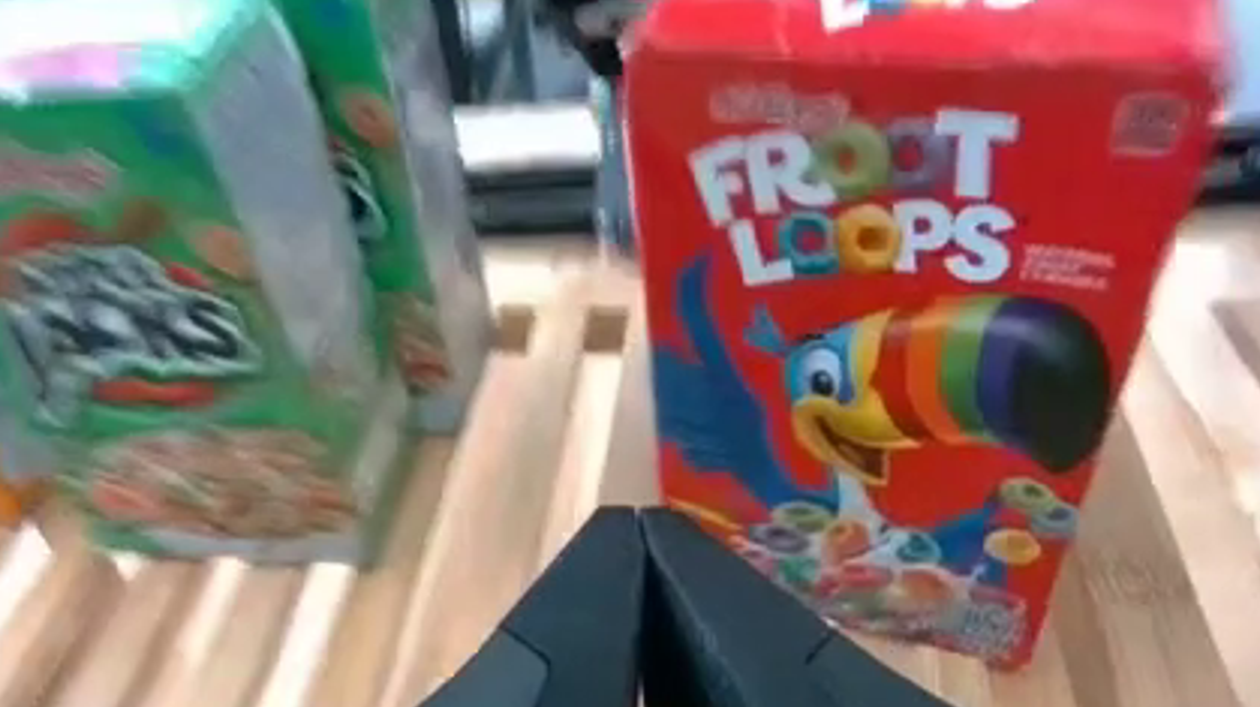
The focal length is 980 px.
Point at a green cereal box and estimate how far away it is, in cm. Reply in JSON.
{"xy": [73, 130], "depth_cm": 15.4}
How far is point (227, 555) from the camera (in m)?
0.229
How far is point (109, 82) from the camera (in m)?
0.148
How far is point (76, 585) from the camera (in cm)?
23.1
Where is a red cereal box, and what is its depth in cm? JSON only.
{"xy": [921, 124], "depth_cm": 12.5}
